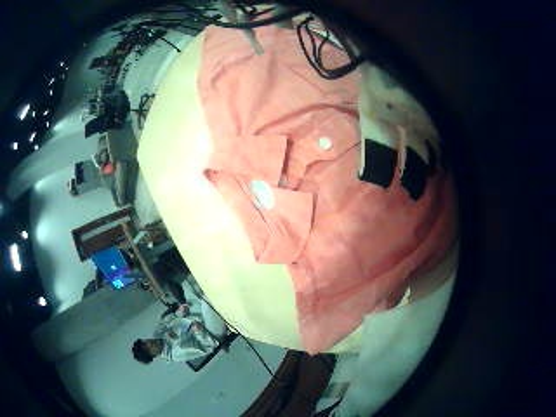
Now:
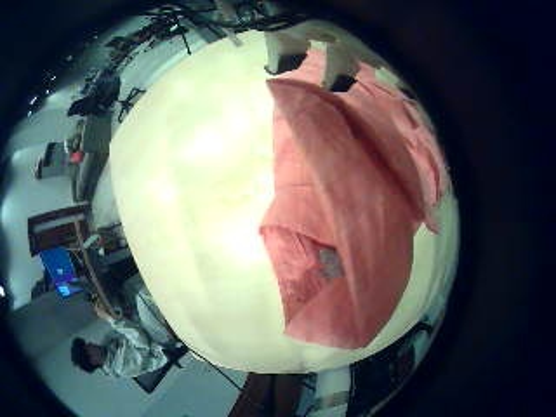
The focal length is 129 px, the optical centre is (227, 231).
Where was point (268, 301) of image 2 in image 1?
[282, 271]
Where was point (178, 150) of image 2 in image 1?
[191, 151]
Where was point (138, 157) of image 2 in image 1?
[163, 162]
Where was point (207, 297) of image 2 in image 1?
[234, 270]
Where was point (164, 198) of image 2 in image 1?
[190, 192]
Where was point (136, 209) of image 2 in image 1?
[171, 204]
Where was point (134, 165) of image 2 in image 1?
[162, 169]
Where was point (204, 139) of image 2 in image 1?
[208, 139]
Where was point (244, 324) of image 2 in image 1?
[266, 293]
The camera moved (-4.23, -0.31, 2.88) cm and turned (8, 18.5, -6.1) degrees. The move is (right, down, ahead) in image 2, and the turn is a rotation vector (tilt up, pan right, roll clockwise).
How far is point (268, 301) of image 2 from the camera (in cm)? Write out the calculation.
Same point in image 1: (282, 271)
Lens distortion: too large to triangulate
Depth ≈ 16.4 cm
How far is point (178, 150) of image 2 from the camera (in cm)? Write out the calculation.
Same point in image 1: (191, 151)
Lens distortion: too large to triangulate
Depth ≈ 16.8 cm
